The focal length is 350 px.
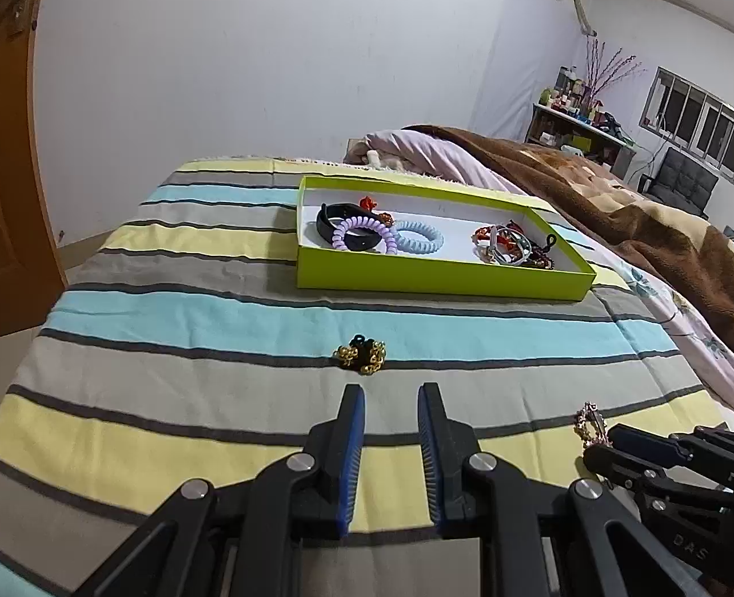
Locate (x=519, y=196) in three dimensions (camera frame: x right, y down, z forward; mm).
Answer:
(246, -167, 519)

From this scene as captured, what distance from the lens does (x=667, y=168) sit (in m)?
1.622

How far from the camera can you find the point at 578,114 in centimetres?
197.3

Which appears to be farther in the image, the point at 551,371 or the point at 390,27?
the point at 390,27

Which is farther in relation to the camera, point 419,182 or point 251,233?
point 419,182

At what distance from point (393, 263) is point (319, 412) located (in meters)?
0.118

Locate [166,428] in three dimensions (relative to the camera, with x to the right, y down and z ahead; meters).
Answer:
(-0.103, 0.065, 0.149)

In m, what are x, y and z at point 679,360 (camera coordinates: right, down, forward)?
(0.331, 0.065, 0.258)

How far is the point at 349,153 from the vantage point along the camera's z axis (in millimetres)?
822

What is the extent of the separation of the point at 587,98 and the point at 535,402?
2827 mm

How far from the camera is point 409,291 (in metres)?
0.268

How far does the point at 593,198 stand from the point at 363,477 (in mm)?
920

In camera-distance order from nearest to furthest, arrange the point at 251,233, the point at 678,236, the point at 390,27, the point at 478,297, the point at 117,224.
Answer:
the point at 478,297
the point at 251,233
the point at 678,236
the point at 117,224
the point at 390,27

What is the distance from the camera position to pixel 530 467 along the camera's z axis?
163 millimetres

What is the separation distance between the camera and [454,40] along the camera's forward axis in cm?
136.4

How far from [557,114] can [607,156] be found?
18.34 inches

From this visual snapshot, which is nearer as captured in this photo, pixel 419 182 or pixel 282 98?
pixel 419 182

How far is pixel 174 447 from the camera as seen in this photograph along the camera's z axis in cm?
14.2

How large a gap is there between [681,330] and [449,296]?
0.486 metres

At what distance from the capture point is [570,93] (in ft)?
6.520

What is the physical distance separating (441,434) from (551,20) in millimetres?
2693

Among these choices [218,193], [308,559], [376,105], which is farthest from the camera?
[376,105]

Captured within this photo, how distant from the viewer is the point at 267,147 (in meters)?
1.243
